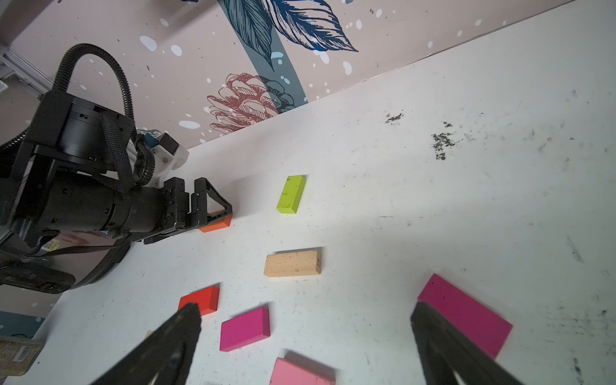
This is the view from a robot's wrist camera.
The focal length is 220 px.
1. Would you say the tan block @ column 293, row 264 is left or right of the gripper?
Should be left.
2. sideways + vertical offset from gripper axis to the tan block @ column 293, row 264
It's 19 mm left and 113 mm down.
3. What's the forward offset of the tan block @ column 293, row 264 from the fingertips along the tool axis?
About 144 mm.
